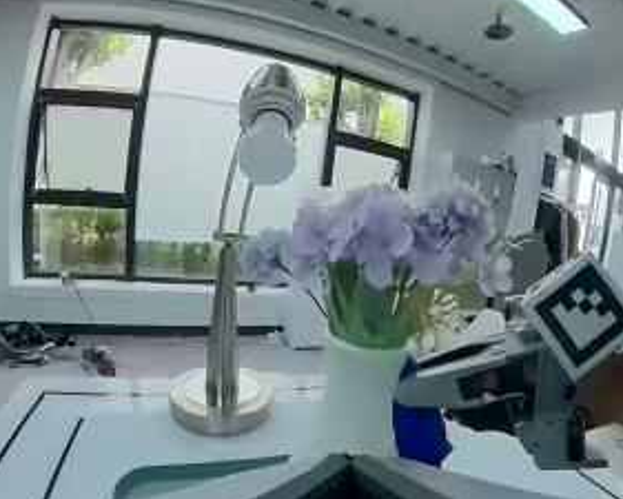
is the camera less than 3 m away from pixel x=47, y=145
yes
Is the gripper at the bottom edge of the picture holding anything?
Nothing that can be seen
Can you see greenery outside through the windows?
Yes, there are green plants visible outside the windows.
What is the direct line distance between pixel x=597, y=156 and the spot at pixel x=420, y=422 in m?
The distance is about 3.968 m.
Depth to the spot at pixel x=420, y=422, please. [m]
Its depth is about 0.165 m.
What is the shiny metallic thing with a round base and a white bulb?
A desk lamp
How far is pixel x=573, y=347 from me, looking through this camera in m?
I'd estimate 0.134 m.
